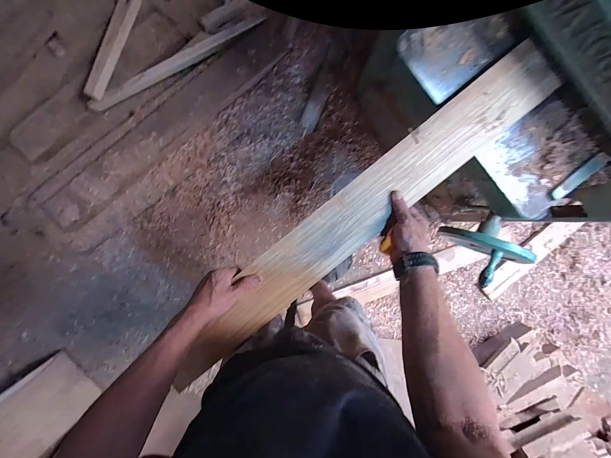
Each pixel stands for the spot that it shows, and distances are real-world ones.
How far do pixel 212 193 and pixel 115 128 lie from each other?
0.48 metres

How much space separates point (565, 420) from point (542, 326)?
0.38m

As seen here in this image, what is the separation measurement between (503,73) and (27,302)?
1853 millimetres

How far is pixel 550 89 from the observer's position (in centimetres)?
49.0

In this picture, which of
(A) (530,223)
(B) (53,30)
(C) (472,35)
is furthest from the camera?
(A) (530,223)

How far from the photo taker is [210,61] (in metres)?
1.10

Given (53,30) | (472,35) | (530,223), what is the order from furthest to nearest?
1. (530,223)
2. (53,30)
3. (472,35)

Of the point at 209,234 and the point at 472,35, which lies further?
the point at 209,234

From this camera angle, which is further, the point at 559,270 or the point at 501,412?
the point at 559,270

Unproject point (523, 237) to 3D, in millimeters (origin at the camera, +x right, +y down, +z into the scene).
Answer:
(1058, 42, 1257)

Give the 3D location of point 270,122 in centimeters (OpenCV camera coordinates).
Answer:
(-15.9, -48.5, 118.4)

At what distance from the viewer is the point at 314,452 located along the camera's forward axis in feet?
0.69

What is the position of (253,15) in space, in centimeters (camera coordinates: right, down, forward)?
(-21.1, -86.8, 105.5)

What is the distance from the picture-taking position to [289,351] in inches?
16.80

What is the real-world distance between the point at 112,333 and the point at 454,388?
1.42 m

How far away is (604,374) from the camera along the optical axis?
1296 millimetres

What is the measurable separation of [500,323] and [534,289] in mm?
240

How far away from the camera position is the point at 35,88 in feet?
3.47

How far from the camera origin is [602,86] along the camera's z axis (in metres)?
0.45

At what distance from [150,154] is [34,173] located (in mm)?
548

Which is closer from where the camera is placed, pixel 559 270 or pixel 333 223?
pixel 333 223

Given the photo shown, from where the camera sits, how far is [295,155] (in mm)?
1222

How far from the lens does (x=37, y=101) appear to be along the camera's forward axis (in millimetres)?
1069
